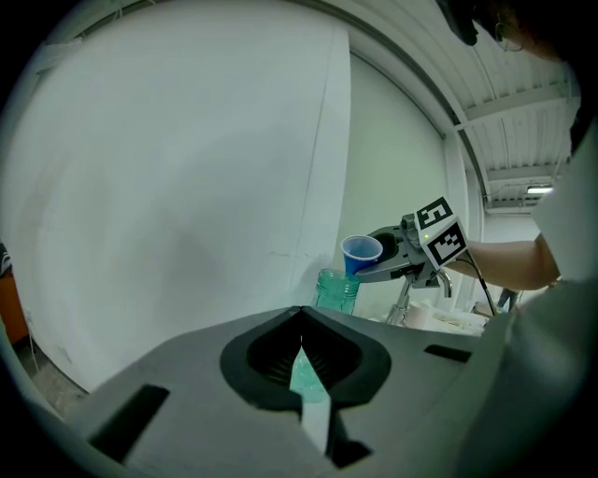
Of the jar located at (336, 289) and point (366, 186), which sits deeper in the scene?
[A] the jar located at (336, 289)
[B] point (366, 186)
B
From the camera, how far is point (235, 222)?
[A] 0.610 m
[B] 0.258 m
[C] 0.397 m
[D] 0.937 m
B
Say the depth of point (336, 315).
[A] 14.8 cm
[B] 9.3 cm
B
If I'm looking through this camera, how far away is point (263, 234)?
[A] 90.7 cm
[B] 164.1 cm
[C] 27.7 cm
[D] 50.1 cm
C
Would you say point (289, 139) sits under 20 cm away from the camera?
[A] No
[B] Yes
A
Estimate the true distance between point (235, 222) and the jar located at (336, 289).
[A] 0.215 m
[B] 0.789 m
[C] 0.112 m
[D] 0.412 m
A
